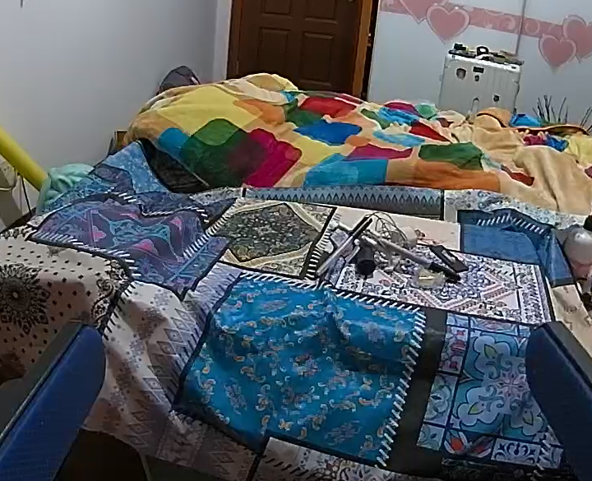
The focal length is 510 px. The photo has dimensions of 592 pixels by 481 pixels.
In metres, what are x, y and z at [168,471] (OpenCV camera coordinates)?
(-0.228, 0.419, 0.822)

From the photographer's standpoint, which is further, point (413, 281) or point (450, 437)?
point (413, 281)

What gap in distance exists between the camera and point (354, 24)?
299.9 centimetres

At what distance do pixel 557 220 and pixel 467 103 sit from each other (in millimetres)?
1405

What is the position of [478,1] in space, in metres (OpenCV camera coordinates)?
(0.941, -1.211, 2.259)

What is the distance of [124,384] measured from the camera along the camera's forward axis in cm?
55.4

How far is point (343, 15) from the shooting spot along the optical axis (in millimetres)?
2988

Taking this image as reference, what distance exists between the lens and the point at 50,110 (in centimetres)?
160.8

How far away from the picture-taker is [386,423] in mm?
564

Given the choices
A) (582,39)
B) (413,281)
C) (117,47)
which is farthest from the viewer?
(582,39)

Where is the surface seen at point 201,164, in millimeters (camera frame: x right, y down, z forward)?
(-206, -164, 1081)

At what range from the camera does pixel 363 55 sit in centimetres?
249.2

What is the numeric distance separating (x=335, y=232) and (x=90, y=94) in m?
1.498

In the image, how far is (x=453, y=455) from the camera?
21.24 inches

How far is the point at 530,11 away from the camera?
223.3 cm

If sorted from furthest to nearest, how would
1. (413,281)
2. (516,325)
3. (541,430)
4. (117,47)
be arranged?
1. (117,47)
2. (413,281)
3. (516,325)
4. (541,430)

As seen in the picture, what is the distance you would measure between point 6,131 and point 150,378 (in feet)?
3.989

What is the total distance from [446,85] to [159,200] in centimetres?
171.3

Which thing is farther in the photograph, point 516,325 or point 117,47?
point 117,47

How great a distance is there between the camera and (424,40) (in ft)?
7.867

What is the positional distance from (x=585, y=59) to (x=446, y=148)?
1914 mm

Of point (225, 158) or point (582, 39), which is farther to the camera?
point (582, 39)

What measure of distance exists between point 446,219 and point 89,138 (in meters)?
1.549
